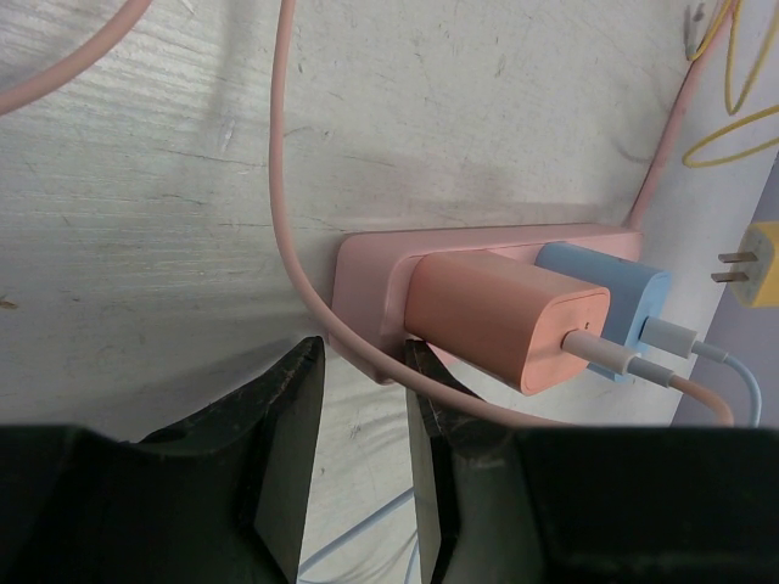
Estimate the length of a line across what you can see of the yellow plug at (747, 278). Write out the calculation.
Physical span ≈ 3.9 cm
Opposite edges: (747, 229), (747, 307)
Span in the image = 307 - 229 = 78 px
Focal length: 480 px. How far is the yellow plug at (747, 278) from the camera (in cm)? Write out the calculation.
Depth = focal length × physical span / span in the image = 480 × 3.9 / 78 = 24.0 cm
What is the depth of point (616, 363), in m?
0.12
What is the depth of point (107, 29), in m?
0.09
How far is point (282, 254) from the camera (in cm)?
13.2
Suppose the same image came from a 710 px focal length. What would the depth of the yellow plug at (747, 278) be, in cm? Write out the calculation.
Depth = focal length × physical span / span in the image = 710 × 3.9 / 78 = 35.5 cm
